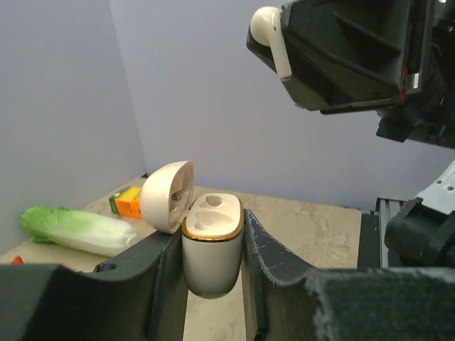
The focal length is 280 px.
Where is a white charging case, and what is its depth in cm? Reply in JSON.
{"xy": [212, 225], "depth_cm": 11.2}
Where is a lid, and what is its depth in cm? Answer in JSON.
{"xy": [166, 193], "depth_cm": 10.3}
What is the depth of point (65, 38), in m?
0.676
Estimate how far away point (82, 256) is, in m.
0.570
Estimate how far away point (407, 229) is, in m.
0.358
